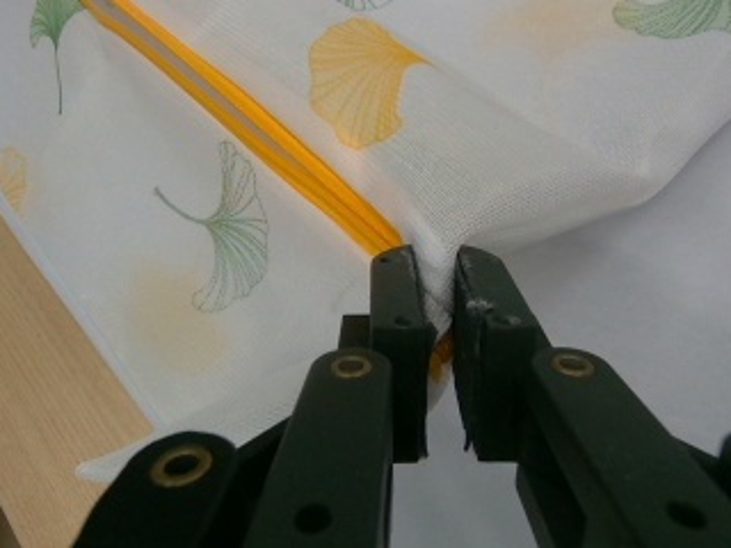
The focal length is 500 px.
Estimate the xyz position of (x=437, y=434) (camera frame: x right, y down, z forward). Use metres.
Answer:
(0.021, 0.046, 0.140)

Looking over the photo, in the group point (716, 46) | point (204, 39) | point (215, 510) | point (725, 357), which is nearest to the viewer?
point (215, 510)

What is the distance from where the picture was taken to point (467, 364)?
0.273 ft

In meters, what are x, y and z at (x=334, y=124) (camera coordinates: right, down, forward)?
(-0.009, -0.045, 0.150)

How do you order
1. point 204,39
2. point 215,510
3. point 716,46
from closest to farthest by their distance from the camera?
point 215,510, point 716,46, point 204,39

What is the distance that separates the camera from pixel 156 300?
0.622ft

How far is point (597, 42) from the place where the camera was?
16.5 centimetres

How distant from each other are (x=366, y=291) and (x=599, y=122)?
0.090 metres

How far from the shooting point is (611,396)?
6.1cm

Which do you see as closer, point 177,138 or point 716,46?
point 716,46

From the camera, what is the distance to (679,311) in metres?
0.130

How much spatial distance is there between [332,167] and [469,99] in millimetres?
48

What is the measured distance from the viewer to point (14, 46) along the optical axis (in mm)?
259

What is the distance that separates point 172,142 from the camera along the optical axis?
0.198 meters

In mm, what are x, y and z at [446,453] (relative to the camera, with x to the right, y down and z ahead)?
(23, 51, 141)

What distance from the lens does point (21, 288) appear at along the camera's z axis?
23.4 centimetres

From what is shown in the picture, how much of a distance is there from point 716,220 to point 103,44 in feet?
0.821

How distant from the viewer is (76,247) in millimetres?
209

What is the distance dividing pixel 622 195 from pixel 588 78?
54 mm

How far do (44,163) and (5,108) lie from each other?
0.048 m

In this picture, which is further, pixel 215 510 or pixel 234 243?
pixel 234 243

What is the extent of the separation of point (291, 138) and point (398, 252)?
7.8 cm

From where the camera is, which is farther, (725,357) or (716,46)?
(716,46)
